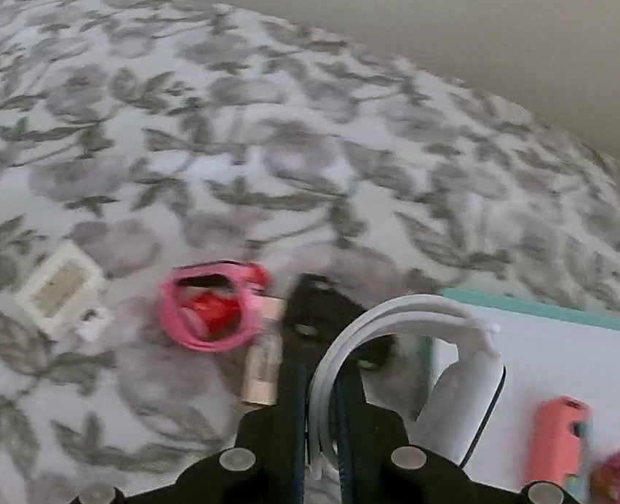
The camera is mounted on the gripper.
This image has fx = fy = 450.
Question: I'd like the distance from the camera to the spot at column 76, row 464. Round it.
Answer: 0.20 meters

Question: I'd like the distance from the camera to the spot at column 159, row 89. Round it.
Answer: 0.36 meters

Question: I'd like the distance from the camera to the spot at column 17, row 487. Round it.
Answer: 0.19 meters

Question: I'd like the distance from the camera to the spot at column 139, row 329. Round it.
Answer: 0.25 meters

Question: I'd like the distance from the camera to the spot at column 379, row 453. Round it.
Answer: 0.08 meters

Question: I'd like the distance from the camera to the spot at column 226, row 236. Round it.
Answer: 0.30 meters

